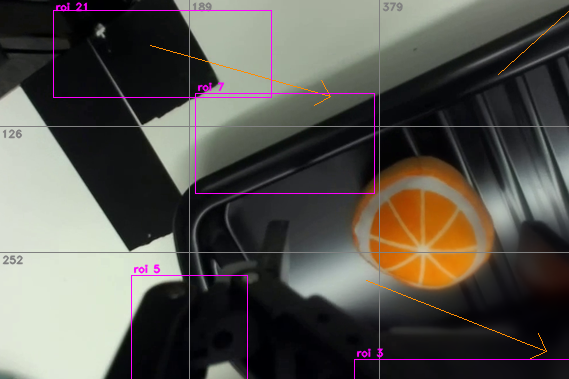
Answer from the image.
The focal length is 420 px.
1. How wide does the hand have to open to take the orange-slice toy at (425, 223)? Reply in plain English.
Around 6 cm, I'd say.
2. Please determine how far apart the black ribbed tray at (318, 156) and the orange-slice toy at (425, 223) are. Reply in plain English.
Just about 5 cm.
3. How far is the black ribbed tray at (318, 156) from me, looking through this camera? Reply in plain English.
It's roughly 18 cm from the lens.
